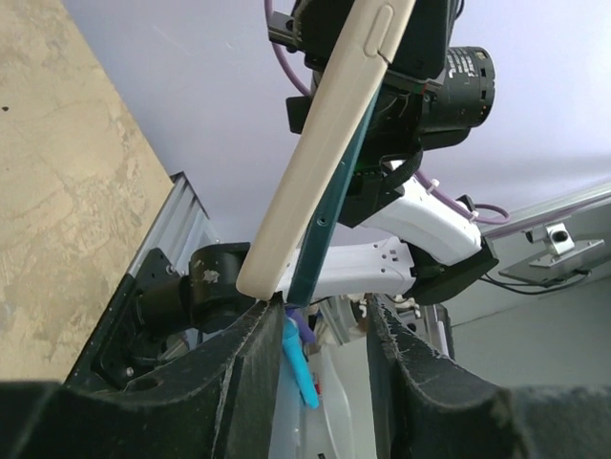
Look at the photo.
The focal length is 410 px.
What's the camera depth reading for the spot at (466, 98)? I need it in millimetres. 264 millimeters
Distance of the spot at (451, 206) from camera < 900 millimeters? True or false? true
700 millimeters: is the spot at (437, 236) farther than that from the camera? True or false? false
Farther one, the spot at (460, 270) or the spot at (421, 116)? the spot at (460, 270)
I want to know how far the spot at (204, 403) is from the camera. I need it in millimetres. 67 millimeters
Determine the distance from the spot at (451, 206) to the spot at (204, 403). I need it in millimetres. 399 millimeters
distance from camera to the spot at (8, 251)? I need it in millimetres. 374 millimeters
